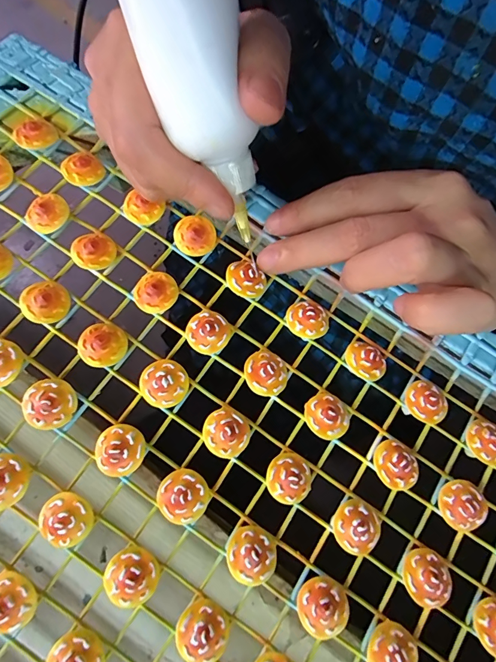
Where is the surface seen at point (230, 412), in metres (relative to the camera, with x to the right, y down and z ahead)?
(-0.007, 0.035, 0.163)

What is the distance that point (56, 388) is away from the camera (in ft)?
0.51

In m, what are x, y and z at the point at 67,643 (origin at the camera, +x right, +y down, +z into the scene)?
(-0.064, 0.111, 0.135)

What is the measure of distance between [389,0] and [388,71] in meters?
0.03

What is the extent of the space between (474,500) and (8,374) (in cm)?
20.0

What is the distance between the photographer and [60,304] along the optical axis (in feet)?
0.55

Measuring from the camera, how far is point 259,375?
16.3 cm

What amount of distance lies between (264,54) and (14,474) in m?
0.17

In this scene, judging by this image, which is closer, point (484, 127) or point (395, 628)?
point (395, 628)

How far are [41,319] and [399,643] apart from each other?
19.2 centimetres

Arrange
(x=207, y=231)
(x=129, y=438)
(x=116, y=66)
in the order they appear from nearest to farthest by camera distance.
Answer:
(x=116, y=66) < (x=129, y=438) < (x=207, y=231)

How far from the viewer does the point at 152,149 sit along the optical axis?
0.425ft

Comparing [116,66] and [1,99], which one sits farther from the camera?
[1,99]

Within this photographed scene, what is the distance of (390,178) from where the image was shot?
0.16 meters

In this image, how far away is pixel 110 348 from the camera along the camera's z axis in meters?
0.16

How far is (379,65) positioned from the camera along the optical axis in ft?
0.57

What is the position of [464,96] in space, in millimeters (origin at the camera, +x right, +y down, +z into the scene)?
(94, -102, 164)

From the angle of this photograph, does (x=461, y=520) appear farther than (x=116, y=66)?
Yes

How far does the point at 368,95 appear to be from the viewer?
7.40 inches

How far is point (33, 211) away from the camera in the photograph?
0.580 feet

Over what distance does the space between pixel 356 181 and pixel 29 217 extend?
0.494ft

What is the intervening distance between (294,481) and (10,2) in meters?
1.92

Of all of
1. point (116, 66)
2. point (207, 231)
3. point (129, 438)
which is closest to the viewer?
point (116, 66)
